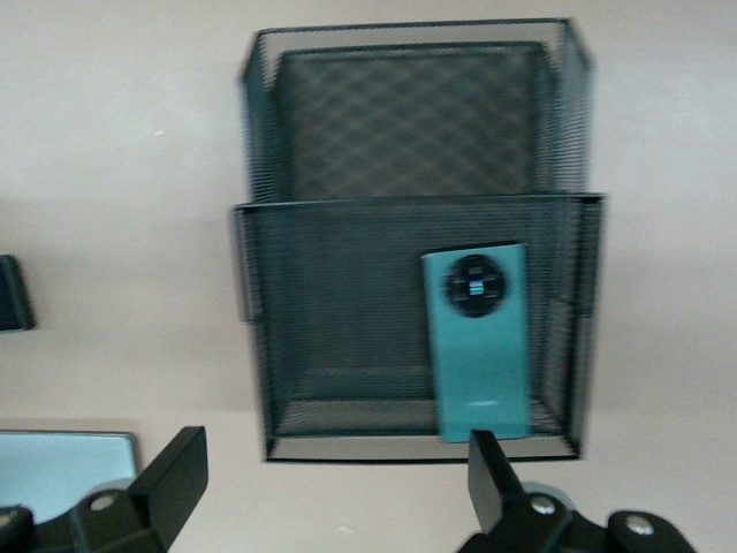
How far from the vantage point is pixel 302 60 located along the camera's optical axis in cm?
41.9

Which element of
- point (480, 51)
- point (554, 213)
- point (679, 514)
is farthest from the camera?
point (679, 514)

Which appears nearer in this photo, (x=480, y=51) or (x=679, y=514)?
(x=480, y=51)

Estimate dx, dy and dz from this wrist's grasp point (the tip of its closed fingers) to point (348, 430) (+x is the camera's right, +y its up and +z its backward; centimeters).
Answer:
(-0.9, -6.8, -20.9)

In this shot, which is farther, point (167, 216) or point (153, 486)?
point (167, 216)

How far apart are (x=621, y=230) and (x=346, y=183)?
281 mm

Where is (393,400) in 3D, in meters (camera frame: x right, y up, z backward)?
(0.021, -0.118, -0.431)

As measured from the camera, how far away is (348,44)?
405mm

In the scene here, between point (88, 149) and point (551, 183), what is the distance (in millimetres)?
452

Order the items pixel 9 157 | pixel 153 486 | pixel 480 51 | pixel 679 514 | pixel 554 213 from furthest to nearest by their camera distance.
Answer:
pixel 679 514
pixel 9 157
pixel 480 51
pixel 554 213
pixel 153 486

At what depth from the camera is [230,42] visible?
421 millimetres

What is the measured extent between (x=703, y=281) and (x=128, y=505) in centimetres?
53.0

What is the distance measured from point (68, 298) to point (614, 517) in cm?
54.6

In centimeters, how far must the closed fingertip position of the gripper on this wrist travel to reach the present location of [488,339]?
19.6

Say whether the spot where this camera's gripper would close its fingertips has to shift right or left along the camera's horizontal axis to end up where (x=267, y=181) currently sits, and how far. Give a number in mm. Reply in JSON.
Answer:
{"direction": "left", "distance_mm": 73}

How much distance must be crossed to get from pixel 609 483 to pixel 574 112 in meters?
0.42

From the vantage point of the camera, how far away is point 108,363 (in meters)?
0.50

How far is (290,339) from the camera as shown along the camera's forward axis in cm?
43.0

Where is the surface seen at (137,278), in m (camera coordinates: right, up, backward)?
(-0.251, 0.000, -0.475)

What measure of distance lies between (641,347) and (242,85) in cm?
46.0

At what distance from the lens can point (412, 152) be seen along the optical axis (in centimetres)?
43.6

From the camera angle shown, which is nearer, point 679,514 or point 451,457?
point 451,457

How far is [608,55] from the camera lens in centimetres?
41.1

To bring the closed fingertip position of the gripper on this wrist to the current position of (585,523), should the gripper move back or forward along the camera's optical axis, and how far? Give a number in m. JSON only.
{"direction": "back", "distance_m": 0.058}

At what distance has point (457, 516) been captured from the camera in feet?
1.72

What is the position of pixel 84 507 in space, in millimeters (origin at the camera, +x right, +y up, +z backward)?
(-67, -53, -103)

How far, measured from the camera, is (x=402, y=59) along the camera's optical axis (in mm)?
416
